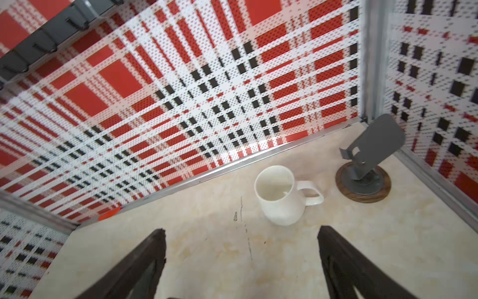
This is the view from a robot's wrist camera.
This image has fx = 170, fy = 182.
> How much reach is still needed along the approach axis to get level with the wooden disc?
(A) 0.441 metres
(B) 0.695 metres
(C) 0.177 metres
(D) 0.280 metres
(C) 0.177 metres
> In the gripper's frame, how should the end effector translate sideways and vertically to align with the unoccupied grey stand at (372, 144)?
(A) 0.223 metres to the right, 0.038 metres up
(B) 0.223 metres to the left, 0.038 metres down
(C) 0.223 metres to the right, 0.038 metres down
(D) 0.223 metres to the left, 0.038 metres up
(C) 0.223 metres to the right, 0.038 metres down
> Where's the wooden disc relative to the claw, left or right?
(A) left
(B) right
(B) right
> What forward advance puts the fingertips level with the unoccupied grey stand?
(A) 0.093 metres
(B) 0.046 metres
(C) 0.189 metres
(C) 0.189 metres
